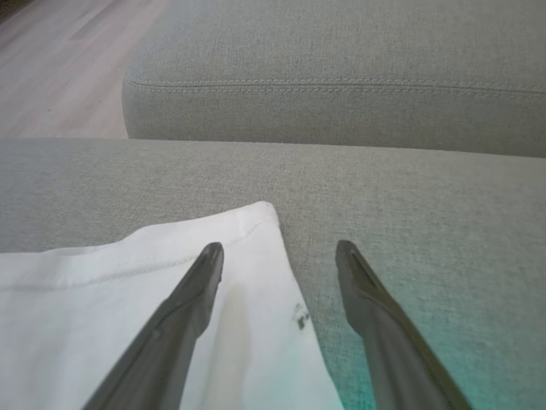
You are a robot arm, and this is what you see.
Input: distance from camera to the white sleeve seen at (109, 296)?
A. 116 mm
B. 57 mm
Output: A. 116 mm
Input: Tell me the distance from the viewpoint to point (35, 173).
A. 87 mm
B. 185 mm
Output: B. 185 mm
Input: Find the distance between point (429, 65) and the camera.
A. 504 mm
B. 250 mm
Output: B. 250 mm
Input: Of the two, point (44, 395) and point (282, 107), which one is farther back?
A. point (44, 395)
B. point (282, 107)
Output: B. point (282, 107)
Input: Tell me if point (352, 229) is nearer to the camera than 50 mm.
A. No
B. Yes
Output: A. No
